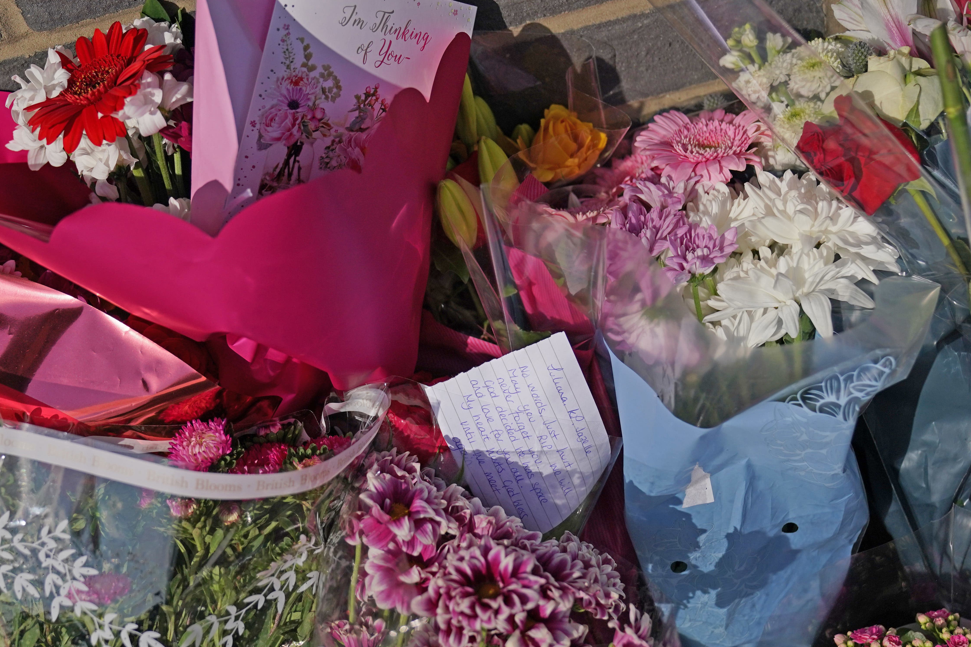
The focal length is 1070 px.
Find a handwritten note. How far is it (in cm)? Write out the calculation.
Position in the image: (526, 432)
Edge pixels: (490, 362), (571, 513)
Apparent size = √((571 − 490)² + (513 − 362)²) = 171 px
Actual size ≈ 9.8 cm
Depth = focal length × actual size ÷ apparent size = 1070 × 9.8 ÷ 171 = 61.3 cm
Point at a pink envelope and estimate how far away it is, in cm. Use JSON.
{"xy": [244, 36], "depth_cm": 64.5}
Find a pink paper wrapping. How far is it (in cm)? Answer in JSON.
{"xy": [255, 265], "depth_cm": 55.7}
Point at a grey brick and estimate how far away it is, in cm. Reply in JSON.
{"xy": [674, 57], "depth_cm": 78.0}
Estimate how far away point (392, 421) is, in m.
0.633
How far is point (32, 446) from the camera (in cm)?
53.0
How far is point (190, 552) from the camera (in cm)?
55.9
